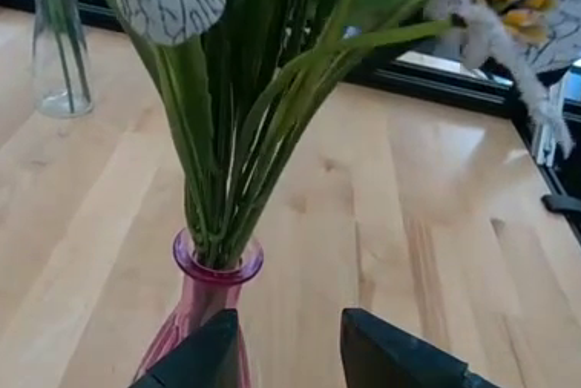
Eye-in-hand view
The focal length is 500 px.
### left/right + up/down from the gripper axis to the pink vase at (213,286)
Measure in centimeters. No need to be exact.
left 2 cm, down 2 cm

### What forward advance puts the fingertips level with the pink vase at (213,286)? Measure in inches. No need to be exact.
~3 in

